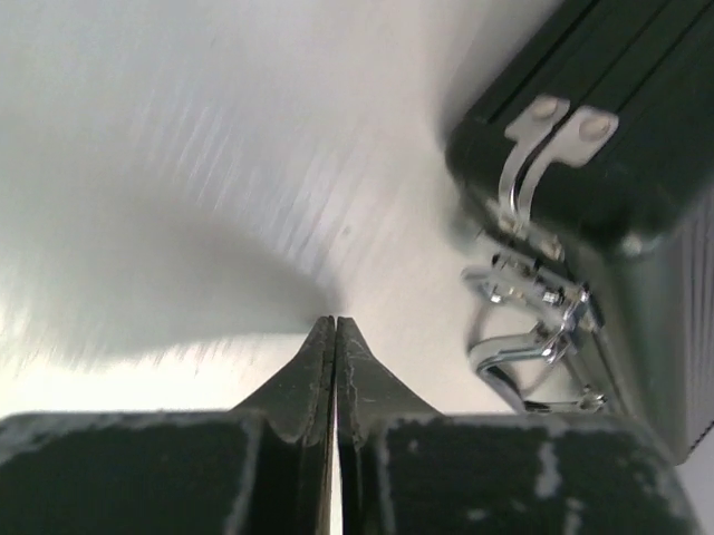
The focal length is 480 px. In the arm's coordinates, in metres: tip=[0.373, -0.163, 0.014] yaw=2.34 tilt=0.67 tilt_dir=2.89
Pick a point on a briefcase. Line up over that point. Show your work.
Briefcase: at (628, 149)
Going straight down, the gripper lands at: (325, 317)
Offset right in the image ≈ 0.044 m
Offset up in the image ≈ 0.062 m
Image right, in the arm's axes = (cos(yaw), sin(yaw)) = (cos(2.34), sin(2.34)) = (-0.696, 0.718)
Image up, in the arm's axes = (-sin(yaw), cos(yaw)) = (-0.718, -0.696)
Move = offset right × image right + offset up × image up = 0.044 × (-0.696, 0.718) + 0.062 × (-0.718, -0.696) = (-0.075, -0.012) m
New position = tip + move = (0.373, -0.163) + (-0.075, -0.012) = (0.298, -0.175) m
Length of the move = √((-0.075)² + (-0.012)²) = 0.076 m
Already lined up (within 0.02 m)? 0.076 ≥ 0.02, so no
